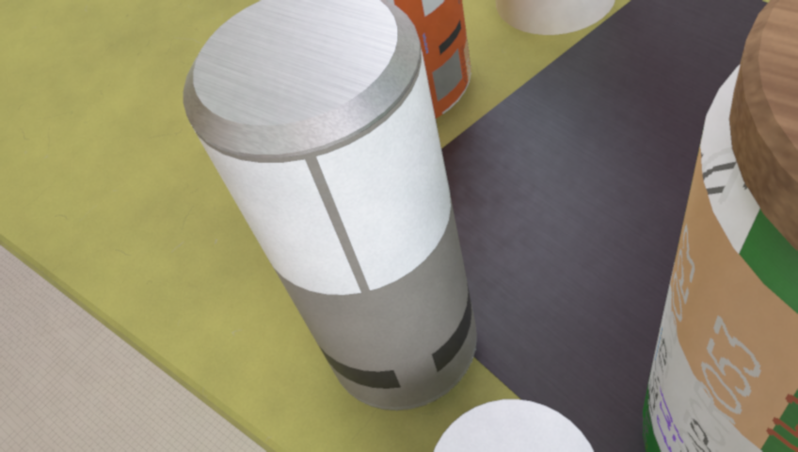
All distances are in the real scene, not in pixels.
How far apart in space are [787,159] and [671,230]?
173 millimetres

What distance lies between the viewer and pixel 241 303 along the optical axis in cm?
28.1

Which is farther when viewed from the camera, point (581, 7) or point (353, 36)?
point (581, 7)

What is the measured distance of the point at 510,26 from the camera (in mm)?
353

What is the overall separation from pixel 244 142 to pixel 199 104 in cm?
1.6

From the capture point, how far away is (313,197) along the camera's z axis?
0.149 m

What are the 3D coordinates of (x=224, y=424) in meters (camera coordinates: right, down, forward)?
(-0.314, 0.356, 1.274)

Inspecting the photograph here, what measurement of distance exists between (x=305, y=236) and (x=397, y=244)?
0.075 feet

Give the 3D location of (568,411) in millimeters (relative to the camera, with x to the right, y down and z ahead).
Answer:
(55, 60, 230)

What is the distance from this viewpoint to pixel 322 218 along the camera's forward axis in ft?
0.506

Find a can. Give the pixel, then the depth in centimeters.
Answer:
(343, 186), 14.8 centimeters

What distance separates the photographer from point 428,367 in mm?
218

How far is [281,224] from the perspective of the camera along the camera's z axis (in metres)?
0.158

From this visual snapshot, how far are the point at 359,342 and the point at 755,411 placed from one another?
10.3 centimetres

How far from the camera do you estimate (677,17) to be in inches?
13.16

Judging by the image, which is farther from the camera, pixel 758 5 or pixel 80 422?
pixel 80 422

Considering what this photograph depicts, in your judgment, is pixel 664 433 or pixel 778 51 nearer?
pixel 778 51

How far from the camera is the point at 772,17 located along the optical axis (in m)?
0.114
